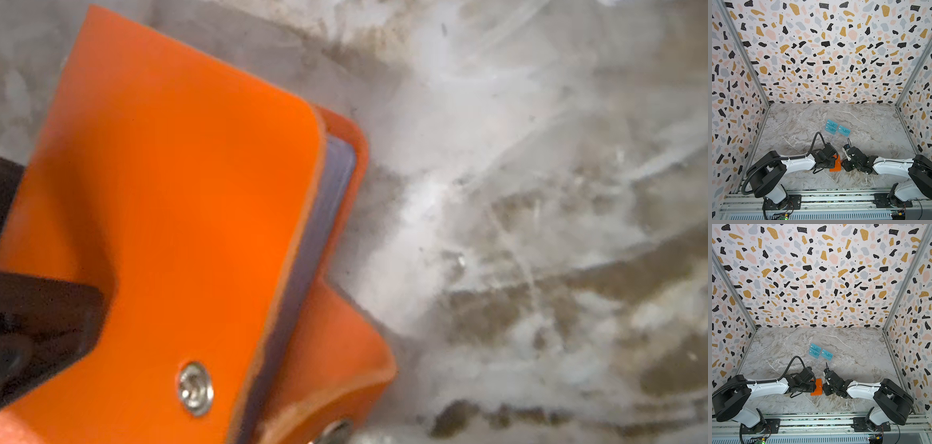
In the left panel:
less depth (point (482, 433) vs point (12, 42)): Point (482, 433).
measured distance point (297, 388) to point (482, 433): 3.5 cm.
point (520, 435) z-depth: 9.8 cm.
